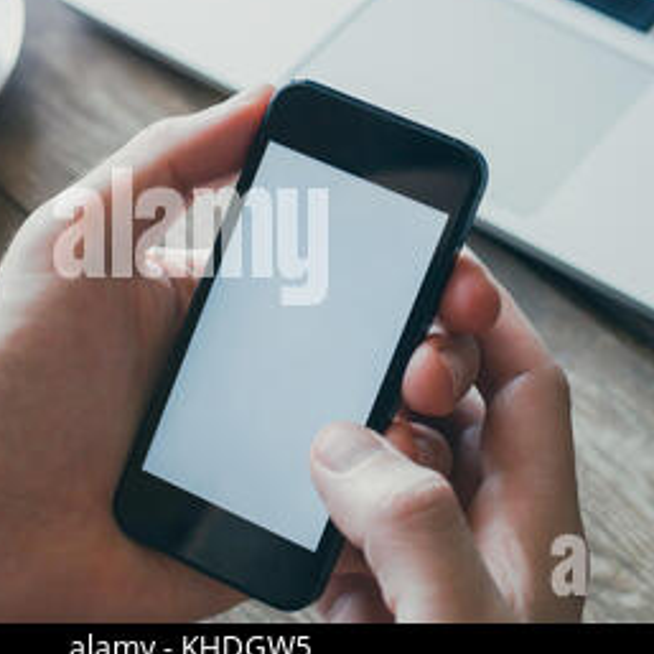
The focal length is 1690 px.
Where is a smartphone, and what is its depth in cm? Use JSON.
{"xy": [293, 337], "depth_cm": 45.3}
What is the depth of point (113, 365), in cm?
46.6
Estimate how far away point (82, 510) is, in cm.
46.7
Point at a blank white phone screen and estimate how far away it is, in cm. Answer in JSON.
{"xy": [291, 347], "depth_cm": 45.3}
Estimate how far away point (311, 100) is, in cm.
44.9
